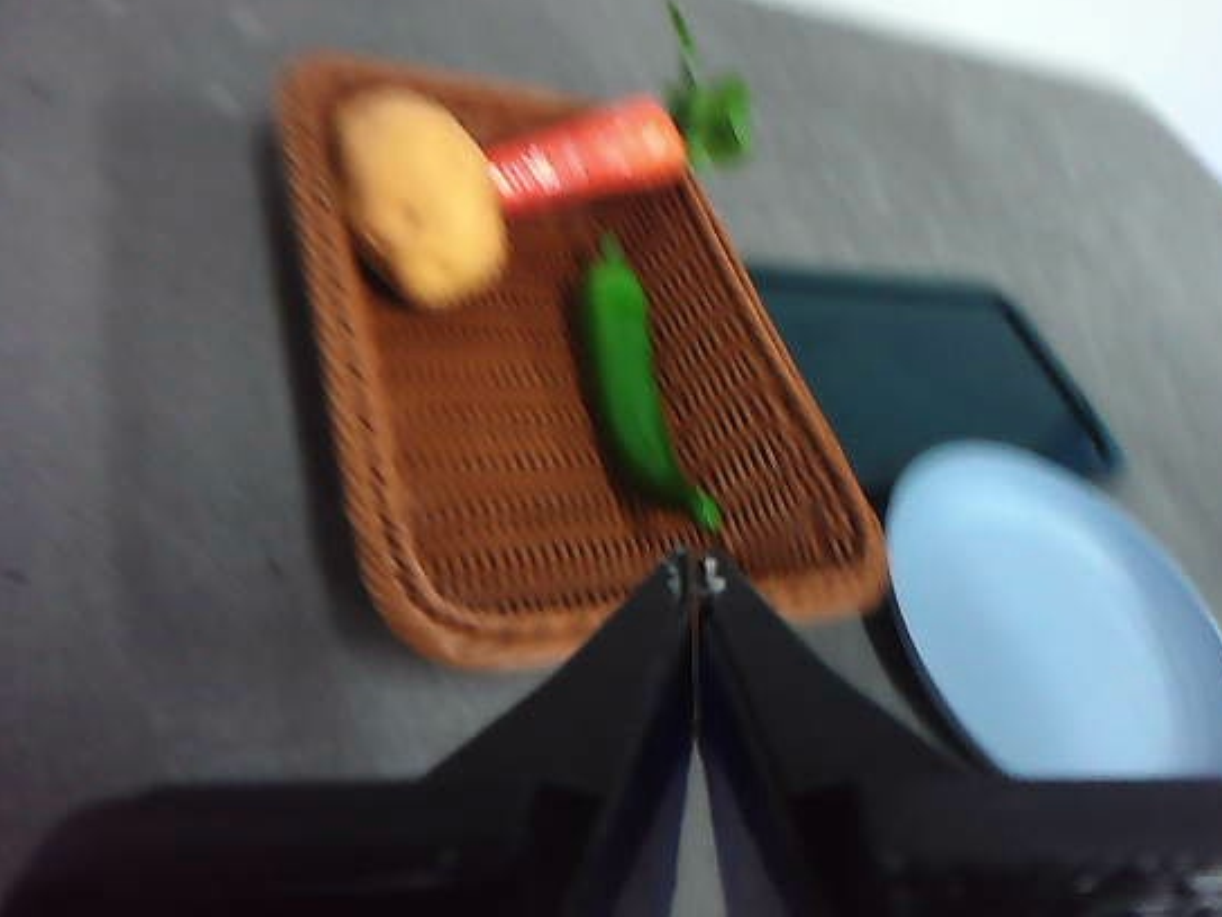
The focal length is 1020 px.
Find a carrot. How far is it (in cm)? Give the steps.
Location: (621, 147)
Edge pixels: (576, 118), (598, 196)
Size in the image = √((598 - 576)² + (196 - 118)²) = 81 px
Actual size ≈ 3.7 cm
Distance from the camera = focal length × actual size / size in the image = 1020 × 3.7 / 81 = 46.6 cm
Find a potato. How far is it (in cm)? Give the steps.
Location: (425, 219)
Edge pixels: (387, 89), (451, 304)
Size in the image = √((451 - 387)² + (304 - 89)²) = 224 px
Actual size ≈ 9.1 cm
Distance from the camera = focal length × actual size / size in the image = 1020 × 9.1 / 224 = 41.4 cm
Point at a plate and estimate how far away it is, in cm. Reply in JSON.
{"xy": [1070, 648], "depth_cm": 49.0}
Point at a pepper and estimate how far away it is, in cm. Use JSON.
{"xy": [616, 300], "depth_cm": 44.0}
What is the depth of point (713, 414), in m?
0.445
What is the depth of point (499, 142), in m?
0.475
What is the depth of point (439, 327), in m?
0.430
